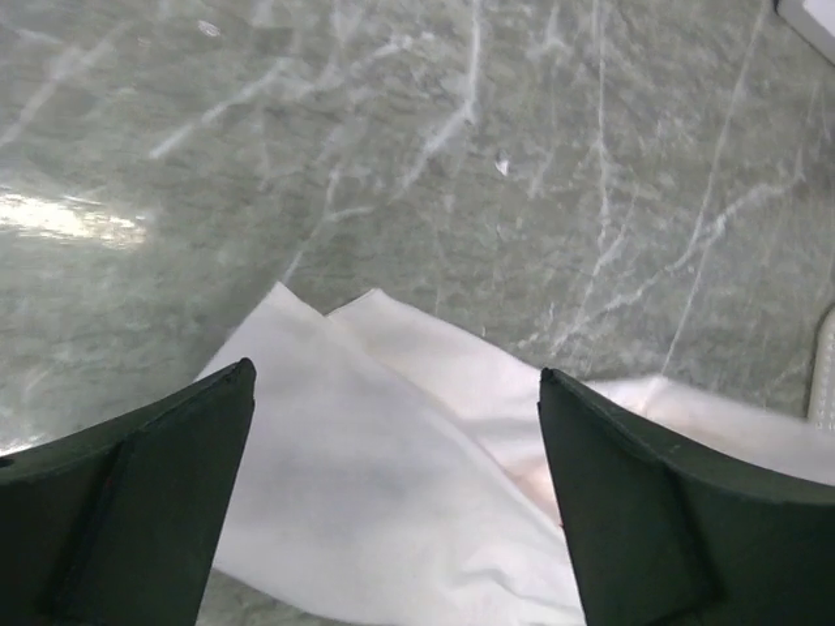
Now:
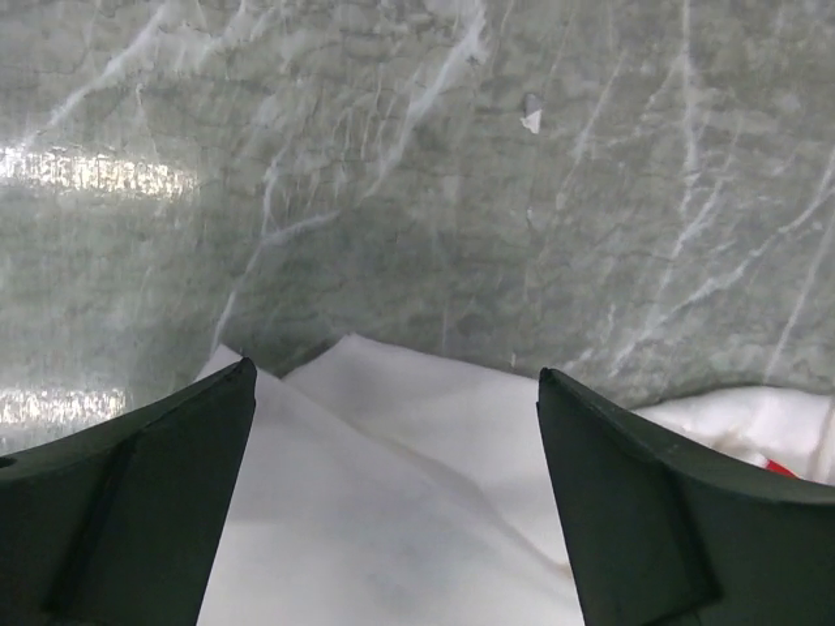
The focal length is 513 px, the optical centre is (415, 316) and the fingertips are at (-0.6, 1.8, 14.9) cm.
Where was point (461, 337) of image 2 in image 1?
[448, 308]
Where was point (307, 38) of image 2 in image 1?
[366, 92]
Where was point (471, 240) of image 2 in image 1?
[459, 240]
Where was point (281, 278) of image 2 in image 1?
[332, 245]
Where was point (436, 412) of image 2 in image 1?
[431, 361]
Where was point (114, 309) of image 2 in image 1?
[220, 249]
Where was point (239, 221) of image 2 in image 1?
[310, 202]
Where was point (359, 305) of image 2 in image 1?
[383, 274]
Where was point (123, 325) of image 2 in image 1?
[224, 261]
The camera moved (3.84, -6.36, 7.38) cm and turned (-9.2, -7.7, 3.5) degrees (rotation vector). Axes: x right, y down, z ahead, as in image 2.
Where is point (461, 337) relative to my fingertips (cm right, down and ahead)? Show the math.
Same point in image 1: (448, 308)
Lens distortion: small
With the camera's turn undone = (448, 308) rotated by (9.2, 7.7, -3.5) degrees = (516, 219)
Shift in y = 219 - 337 = -118 px
Pixels from centre = 219 - 316 = -97 px
Depth = (focal length * move down - pixels from centre * move ahead) / shift = (513 * (-6.36) - (-97) * 7.38) / (-118) = (-3262.68 - (-715.86)) / (-118) = -2546.82 / (-118) = 21.6 cm
Right of the camera = (x - centre x) * depth / focal length = (461 - 415) * 21.6 / 513 = 1.9 cm
Down from the camera = (y - centre y) * depth / focal length = (337 - 316) * 21.6 / 513 = 0.9 cm
Offset = (right, down, depth) - fingertips = (1.9, 0.9, 21.6) - (-0.6, 1.8, 14.9) = (2.5, -0.9, 6.7) cm
Would the fingertips close on that exact spot? no
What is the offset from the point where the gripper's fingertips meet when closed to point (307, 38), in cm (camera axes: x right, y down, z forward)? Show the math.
Same point in image 1: (366, 92)
Lens distortion: small
With the camera's turn undone = (366, 92) rotated by (9.2, 7.7, -3.5) degrees = (417, -11)
Shift in x = 417 - 307 = 110 px
Pixels from centre = 417 - 415 = 2 px
Depth = (focal length * move right - pixels from centre * move ahead) / shift = (513 * 3.84 - 2 * 7.38) / 110 = (1969.92 - 14.76) / 110 = 1955.16 / 110 = 17.8 cm
Right of the camera: about -3.8 cm
Down from the camera: about -9.8 cm
Offset = (right, down, depth) - fingertips = (-3.8, -9.8, 17.8) - (-0.6, 1.8, 14.9) = (-3.2, -11.6, 2.9) cm
Would the fingertips close on that exact spot? no
